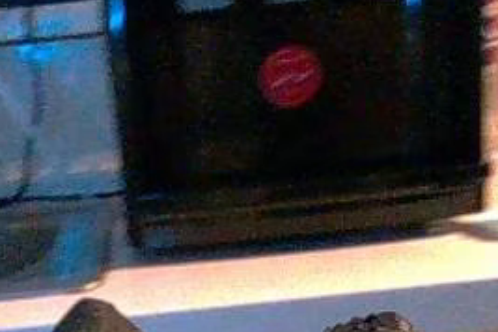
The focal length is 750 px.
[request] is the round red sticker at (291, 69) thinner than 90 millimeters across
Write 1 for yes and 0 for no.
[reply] 1
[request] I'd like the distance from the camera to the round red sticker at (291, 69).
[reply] 567 millimeters
